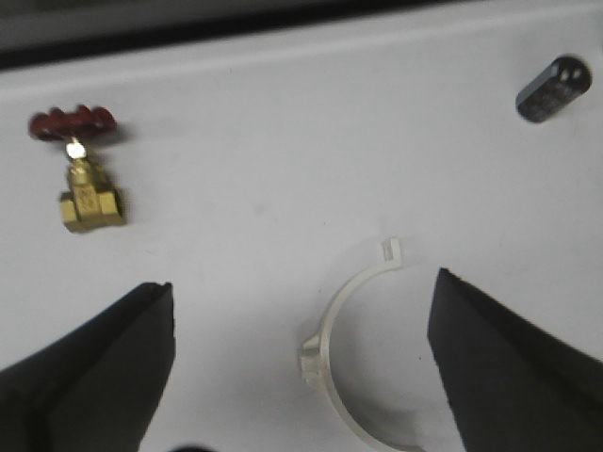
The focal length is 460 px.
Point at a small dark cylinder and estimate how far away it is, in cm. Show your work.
Pixel: (566, 79)
Edges: (540, 74), (566, 104)
Size in pixels = √((566 - 540)² + (104 - 74)²) = 40 px
True size ≈ 2.8 cm
Distance = focal length · true size / size in pixels = 460 · 2.8 / 40 = 32.2 cm
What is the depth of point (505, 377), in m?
0.083
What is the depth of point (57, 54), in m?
0.331
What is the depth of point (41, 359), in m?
0.075
